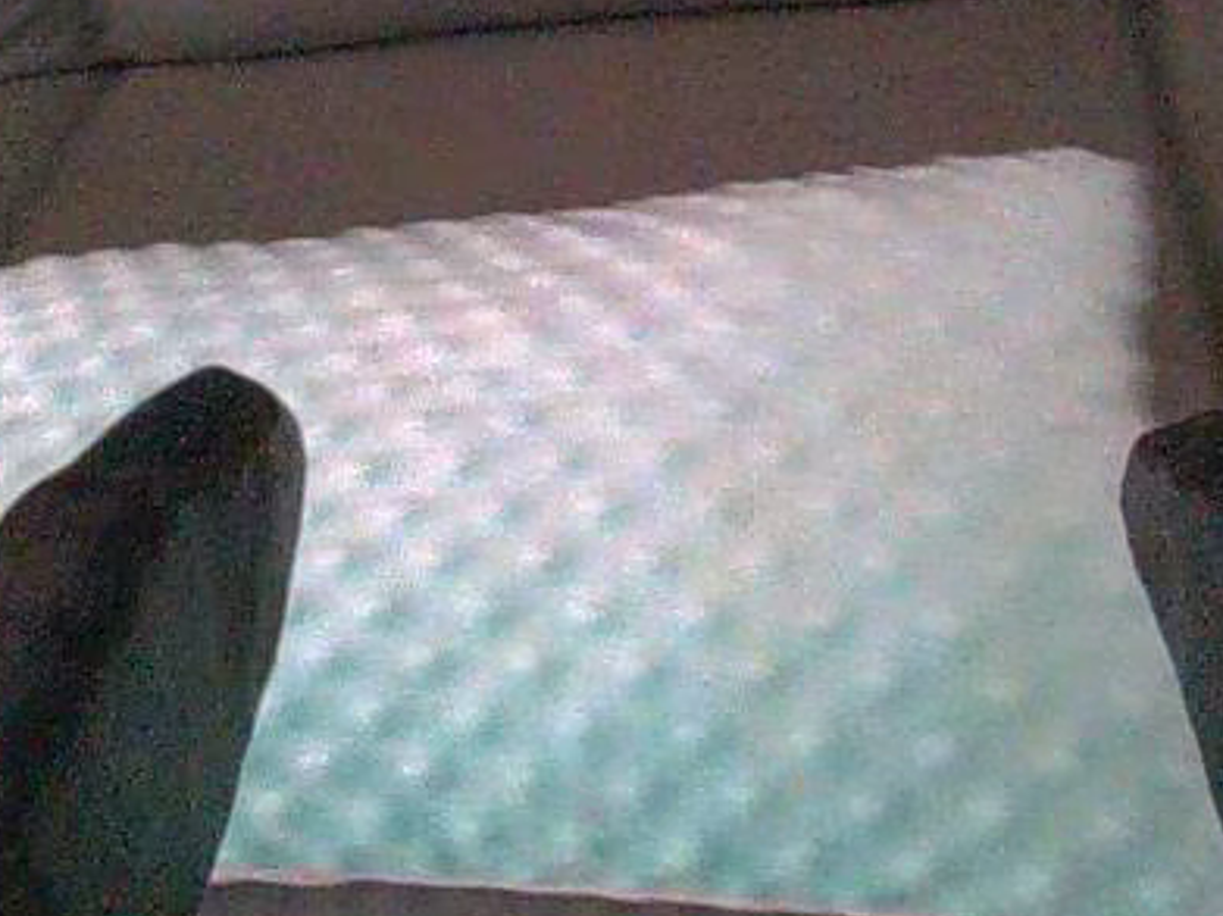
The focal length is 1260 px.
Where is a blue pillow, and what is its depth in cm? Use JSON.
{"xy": [577, 579], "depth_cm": 30.7}
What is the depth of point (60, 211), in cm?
62.4
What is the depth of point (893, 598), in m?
0.29
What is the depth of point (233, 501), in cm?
8.4
